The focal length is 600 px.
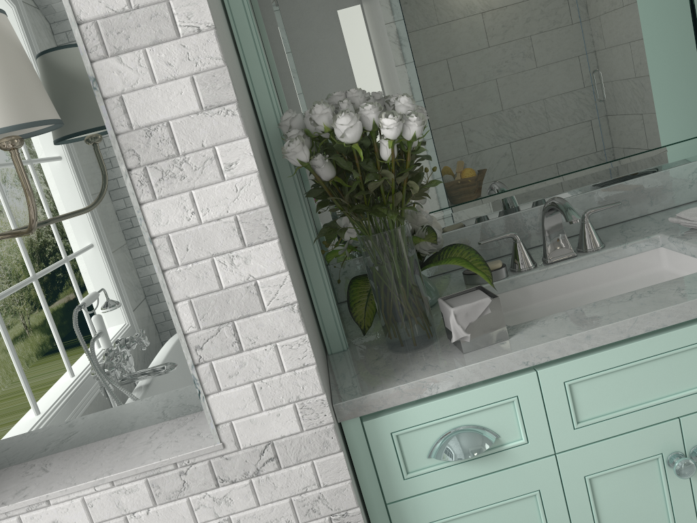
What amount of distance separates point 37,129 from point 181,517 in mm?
829

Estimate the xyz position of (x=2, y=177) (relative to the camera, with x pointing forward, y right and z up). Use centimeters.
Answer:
(128, -73, 12)

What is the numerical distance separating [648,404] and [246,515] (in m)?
0.93

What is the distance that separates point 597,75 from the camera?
1.96 m

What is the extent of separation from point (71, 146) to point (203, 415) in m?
0.66

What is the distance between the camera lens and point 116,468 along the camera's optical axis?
48.8 inches

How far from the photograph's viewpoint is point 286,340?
3.95 feet

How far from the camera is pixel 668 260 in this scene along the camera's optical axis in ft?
5.96

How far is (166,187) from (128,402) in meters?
0.56

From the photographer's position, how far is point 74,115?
127cm

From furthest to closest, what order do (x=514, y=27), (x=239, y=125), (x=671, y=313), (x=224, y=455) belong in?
(x=514, y=27)
(x=671, y=313)
(x=224, y=455)
(x=239, y=125)

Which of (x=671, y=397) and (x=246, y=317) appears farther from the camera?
(x=671, y=397)

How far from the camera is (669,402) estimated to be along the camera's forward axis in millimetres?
1377

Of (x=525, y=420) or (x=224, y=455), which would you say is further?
(x=525, y=420)

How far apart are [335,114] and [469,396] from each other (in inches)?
27.0

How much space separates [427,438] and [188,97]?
0.89 meters

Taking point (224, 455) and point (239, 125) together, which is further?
point (224, 455)

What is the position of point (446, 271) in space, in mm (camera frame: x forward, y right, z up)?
(2017, 327, -118)

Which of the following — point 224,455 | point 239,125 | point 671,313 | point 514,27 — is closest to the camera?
point 239,125

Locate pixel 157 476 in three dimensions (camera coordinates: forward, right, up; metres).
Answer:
(1.23, -0.39, -0.49)

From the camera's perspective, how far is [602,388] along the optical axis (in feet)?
4.48

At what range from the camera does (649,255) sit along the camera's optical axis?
72.0 inches

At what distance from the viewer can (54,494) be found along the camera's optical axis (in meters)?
1.21
